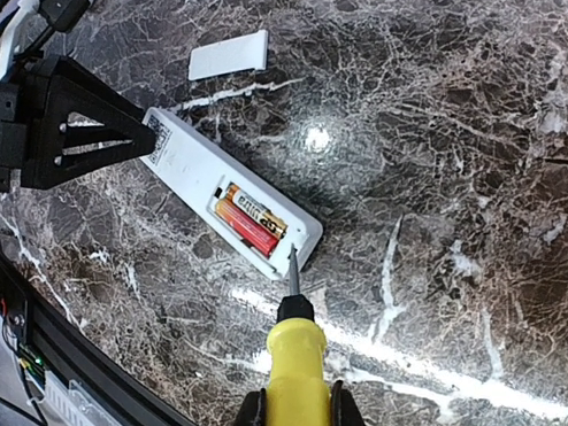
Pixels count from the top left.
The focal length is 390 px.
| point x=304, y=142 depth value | 215 mm |
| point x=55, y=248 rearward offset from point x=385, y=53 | 156 mm |
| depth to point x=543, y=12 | 150 mm |
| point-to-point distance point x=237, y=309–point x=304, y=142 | 107 mm |
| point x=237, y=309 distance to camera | 235 mm |
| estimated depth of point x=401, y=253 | 187 mm |
